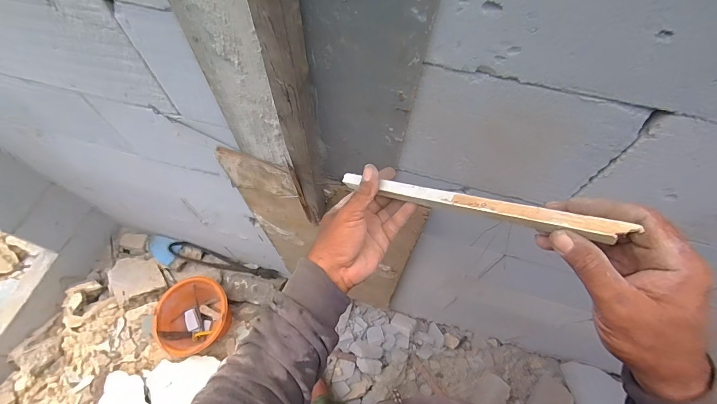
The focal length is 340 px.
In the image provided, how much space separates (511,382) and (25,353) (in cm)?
183.3

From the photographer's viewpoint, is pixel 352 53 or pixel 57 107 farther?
pixel 57 107

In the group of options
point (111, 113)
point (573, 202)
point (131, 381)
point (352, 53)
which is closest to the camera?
point (573, 202)

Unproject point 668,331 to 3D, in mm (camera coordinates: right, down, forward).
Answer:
(220, 92, 242)

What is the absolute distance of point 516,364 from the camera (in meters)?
1.378

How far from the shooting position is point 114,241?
4.933ft

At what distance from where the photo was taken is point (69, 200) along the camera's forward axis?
52.01 inches

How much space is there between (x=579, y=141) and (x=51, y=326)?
72.08 inches

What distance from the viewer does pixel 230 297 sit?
4.442 ft

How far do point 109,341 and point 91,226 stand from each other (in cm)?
48.0

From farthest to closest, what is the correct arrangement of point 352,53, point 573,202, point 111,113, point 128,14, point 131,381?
point 131,381 → point 111,113 → point 128,14 → point 352,53 → point 573,202

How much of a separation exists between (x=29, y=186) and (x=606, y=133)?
1.616m

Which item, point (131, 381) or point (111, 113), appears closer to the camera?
point (111, 113)

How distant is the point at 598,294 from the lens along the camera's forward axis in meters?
0.263

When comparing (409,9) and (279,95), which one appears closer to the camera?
(409,9)

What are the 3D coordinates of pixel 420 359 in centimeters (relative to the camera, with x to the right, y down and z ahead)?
(25.1, 63.1, 137.1)

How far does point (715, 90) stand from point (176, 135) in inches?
28.96

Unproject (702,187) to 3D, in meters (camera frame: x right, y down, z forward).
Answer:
(0.388, -0.016, 0.385)

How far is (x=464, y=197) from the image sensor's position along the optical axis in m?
0.347

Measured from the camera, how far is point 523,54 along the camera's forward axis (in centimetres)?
30.3

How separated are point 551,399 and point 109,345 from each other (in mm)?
1685

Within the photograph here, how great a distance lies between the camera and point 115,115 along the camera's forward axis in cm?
64.2

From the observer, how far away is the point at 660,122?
32.6cm
